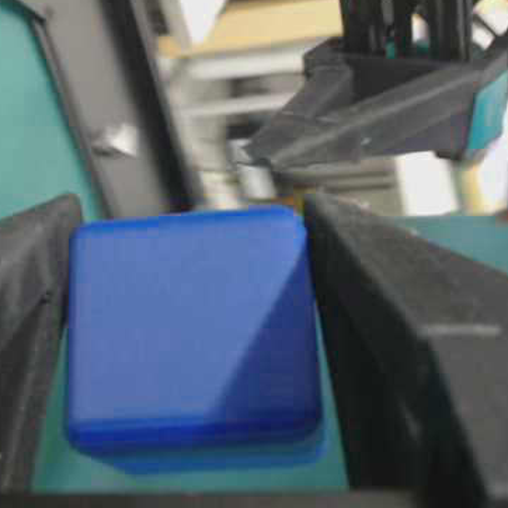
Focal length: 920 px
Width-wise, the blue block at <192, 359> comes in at 0.037 m.
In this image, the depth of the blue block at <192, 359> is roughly 0.133 m.
